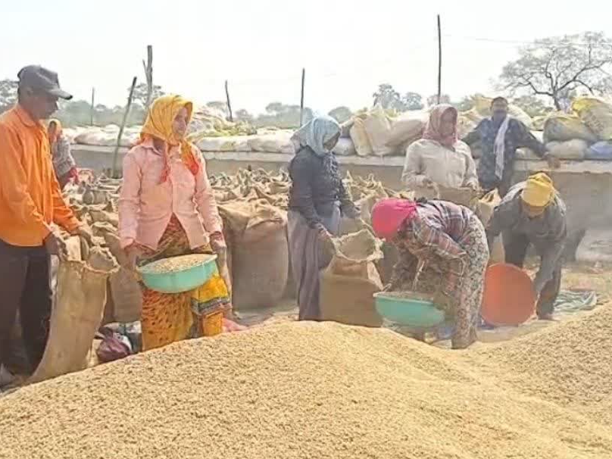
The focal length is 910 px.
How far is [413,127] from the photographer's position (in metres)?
8.89

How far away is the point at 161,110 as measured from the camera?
139 inches

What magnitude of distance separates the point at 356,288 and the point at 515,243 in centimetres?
125

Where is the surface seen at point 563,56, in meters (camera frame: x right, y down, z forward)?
(6.18, -4.17, 22.35)

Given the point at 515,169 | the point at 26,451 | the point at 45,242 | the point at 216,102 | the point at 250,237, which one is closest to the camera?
the point at 26,451

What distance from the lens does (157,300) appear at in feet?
11.6

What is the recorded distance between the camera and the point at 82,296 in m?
3.68

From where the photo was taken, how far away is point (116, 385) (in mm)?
2330

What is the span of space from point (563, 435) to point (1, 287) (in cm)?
222

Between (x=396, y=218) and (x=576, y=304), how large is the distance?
2.69 metres

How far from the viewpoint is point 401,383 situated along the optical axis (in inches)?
100

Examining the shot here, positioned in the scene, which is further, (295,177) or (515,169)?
(515,169)

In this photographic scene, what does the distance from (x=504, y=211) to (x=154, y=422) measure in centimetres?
347

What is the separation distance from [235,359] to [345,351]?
1.20 ft

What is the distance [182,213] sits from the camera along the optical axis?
12.0ft

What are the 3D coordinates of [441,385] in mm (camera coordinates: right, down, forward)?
(388, 447, 2660)

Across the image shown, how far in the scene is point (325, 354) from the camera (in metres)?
2.55

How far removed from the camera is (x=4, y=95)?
3853 centimetres

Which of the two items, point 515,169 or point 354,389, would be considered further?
point 515,169

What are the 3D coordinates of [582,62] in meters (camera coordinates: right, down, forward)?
(6.57, -3.98, 22.13)

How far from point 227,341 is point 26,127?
4.75 feet

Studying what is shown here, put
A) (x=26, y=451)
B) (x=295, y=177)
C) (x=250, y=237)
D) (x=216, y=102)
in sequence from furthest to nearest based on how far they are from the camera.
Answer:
(x=216, y=102) > (x=250, y=237) > (x=295, y=177) > (x=26, y=451)

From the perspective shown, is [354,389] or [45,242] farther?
[45,242]
